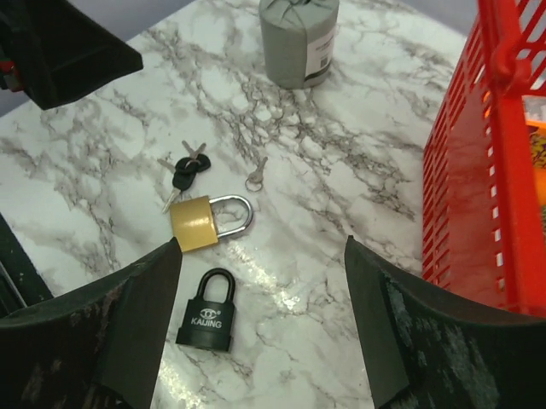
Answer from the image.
Q1. is the black padlock at pixel column 206, row 330 over 70 mm wide
Write 1 for yes and 0 for no.
A1. 0

Q2. The brass padlock at pixel column 194, row 227 vs the black padlock at pixel column 206, row 330, which is nearer the lens? Reply in plain English.
A2. The black padlock sits closer.

Q3. Longest visible extent of the brass padlock at pixel column 194, row 227? Reply in plain English.
A3. That's around 99 mm.

Q4. Please, the length of the black padlock at pixel column 206, row 330? Reply in plain English.
A4. I'd say 87 mm.

